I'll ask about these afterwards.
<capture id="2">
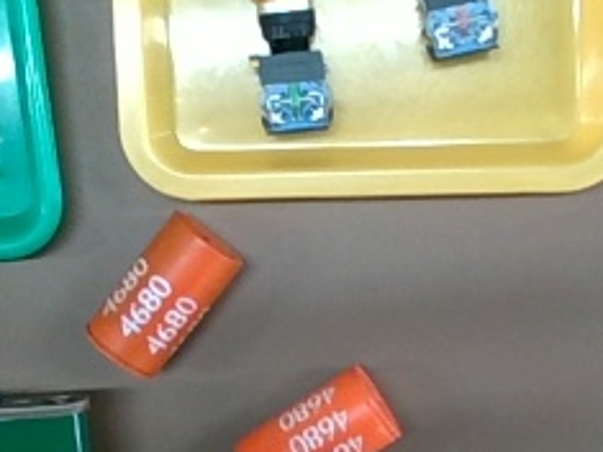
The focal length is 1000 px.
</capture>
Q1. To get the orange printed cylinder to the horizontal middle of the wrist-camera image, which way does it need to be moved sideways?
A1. right

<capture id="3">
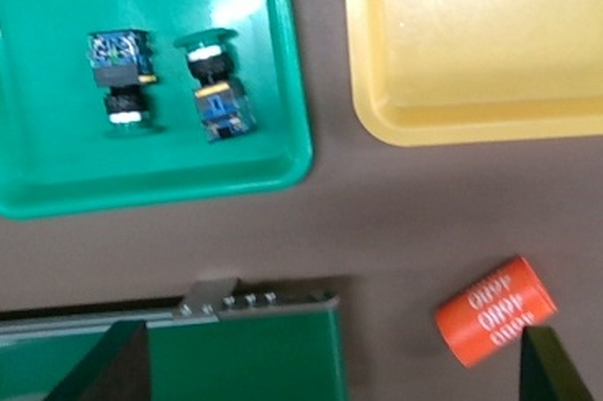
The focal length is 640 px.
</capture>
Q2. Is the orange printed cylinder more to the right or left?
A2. right

